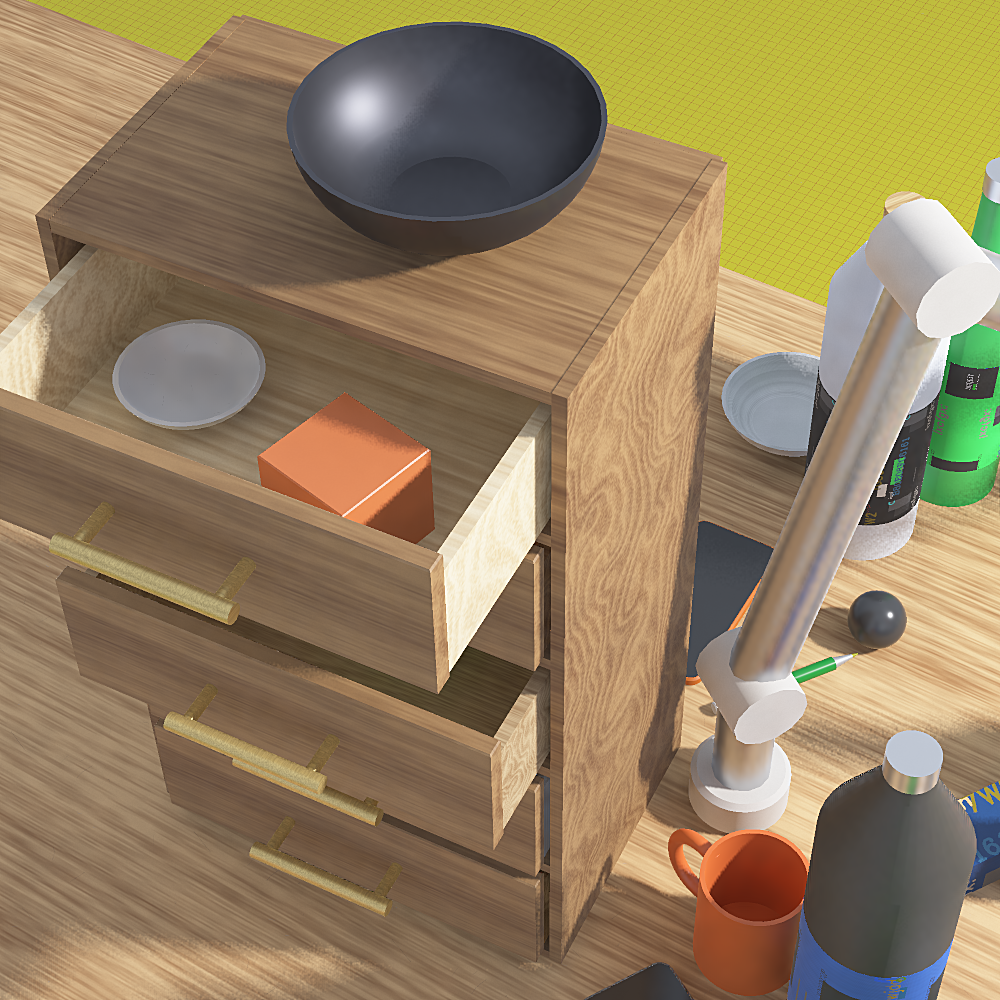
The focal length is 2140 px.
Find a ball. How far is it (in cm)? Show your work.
Pixel: (877, 619)
Endpoints: (847, 619), (906, 619)
Span in pixels = 906 - 847 = 59 px
True span ~ 4.2 cm
Distance = focal length * true span / span in pixels = 2140 * 4.2 / 59 = 152.3 cm
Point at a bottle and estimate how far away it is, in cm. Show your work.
Pixel: (884, 881)
Endpoints: (811, 858), (967, 885)
Span in pixels = sqrt((967 - 811)**2 + (885 - 858)**2) = 158 px
True span ~ 8.5 cm
Distance = focal length * true span / span in pixels = 2140 * 8.5 / 158 = 115.1 cm
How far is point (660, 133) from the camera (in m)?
3.165
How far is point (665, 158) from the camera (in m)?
1.124
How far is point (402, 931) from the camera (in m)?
1.410
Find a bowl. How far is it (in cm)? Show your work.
Pixel: (447, 135)
Endpoints: (288, 139), (603, 139)
Span in pixels = 603 - 288 = 315 px
True span ~ 15.6 cm
Distance = focal length * true span / span in pixels = 2140 * 15.6 / 315 = 106.0 cm
